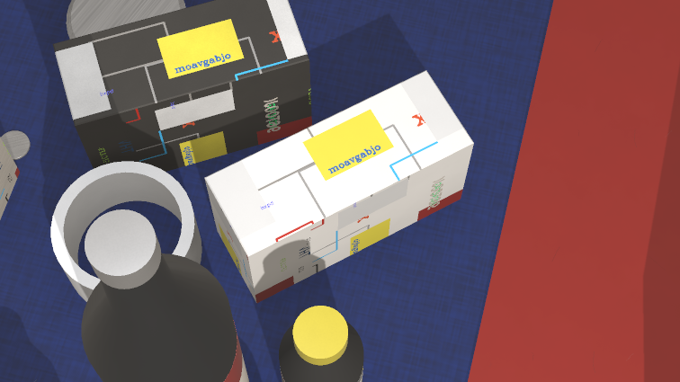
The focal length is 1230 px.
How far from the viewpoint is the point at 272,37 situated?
789mm

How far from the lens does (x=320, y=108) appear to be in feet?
2.894

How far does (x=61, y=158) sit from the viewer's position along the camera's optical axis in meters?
0.866

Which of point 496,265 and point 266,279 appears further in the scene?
point 496,265

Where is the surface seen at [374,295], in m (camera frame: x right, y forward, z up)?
(0.023, 0.826, -0.070)

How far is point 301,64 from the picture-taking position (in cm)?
78.5

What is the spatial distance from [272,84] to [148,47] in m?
0.083

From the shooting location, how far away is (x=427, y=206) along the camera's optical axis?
0.831 meters

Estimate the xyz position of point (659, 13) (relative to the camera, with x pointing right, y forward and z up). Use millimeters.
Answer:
(448, 1718, 250)

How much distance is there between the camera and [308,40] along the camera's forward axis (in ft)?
2.966

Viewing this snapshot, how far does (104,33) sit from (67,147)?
11.4 centimetres

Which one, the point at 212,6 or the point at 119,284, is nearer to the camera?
the point at 119,284

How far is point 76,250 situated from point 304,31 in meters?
0.232

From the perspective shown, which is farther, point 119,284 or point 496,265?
point 496,265

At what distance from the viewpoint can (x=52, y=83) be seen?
35.02 inches

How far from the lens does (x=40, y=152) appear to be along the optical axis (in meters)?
0.867

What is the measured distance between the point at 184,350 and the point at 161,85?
0.765 feet

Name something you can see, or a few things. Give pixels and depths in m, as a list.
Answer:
- coin (16, 144): 0.868 m
- bottle (321, 365): 0.677 m
- box (190, 82): 0.775 m
